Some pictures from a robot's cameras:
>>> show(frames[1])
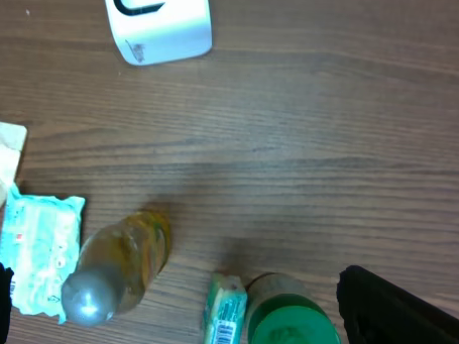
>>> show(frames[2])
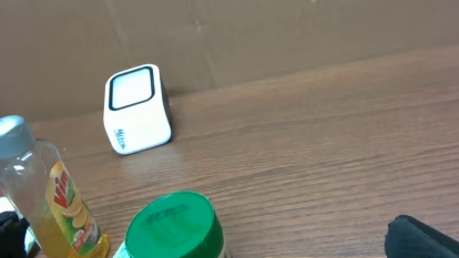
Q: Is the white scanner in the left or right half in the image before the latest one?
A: Left
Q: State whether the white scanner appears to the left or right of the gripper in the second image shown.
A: Left
